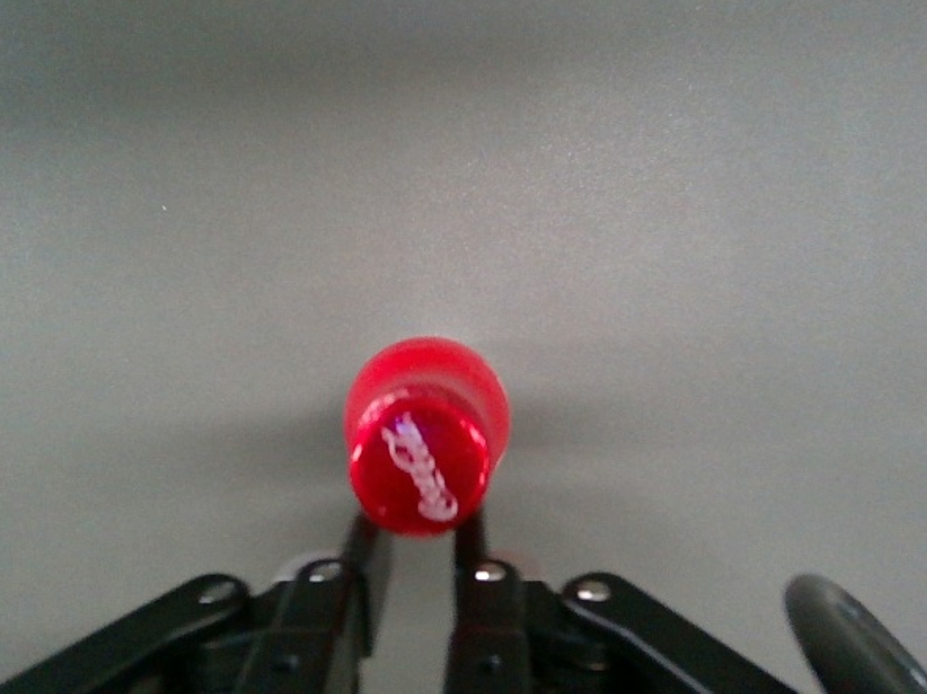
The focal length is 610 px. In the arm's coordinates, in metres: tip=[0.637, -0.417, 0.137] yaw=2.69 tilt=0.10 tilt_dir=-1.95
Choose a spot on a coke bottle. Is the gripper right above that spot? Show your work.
Coke bottle: pixel (421, 437)
Going straight down, the gripper lands at: (415, 525)
Error right in the image ≈ 0.003 m
Error up in the image ≈ 0.025 m
Image right, in the arm's axes = (cos(yaw), sin(yaw)) = (cos(2.69), sin(2.69)) = (-0.900, 0.436)
Image up, in the arm's axes = (-sin(yaw), cos(yaw)) = (-0.436, -0.900)
Move = error right · image right + error up · image up = 0.003 · (-0.900, 0.436) + 0.025 · (-0.436, -0.900) = (-0.014, -0.021) m
Target = tip + move = (0.637, -0.417) + (-0.014, -0.021) = (0.623, -0.438) m
Length of the move = √((-0.014)² + (-0.021)²) = 0.025 m
Lined up (within 0.02 m)? 0.025 ≥ 0.02, so no
